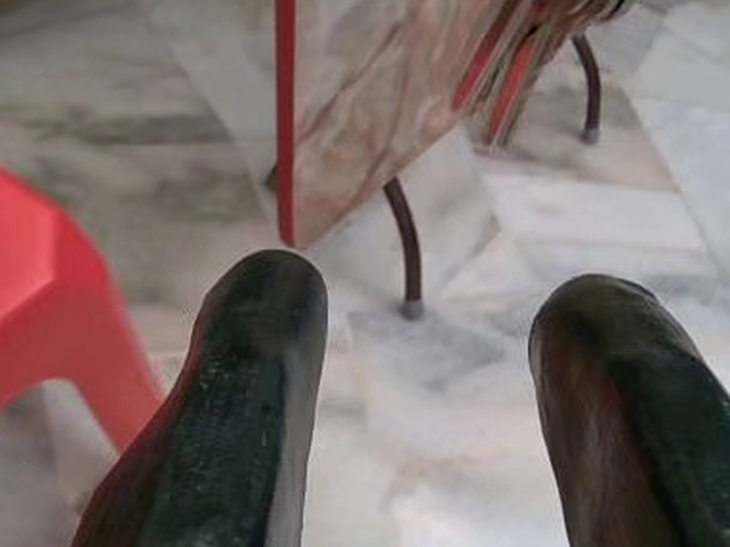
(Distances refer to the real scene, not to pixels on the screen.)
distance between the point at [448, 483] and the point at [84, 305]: 20.1 inches
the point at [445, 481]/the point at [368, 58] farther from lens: the point at [445, 481]
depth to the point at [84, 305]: 17.6 inches
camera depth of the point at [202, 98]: 44.2 inches
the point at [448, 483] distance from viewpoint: 33.0 inches
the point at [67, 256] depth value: 17.1 inches
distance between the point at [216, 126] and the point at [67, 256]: 27.2 inches
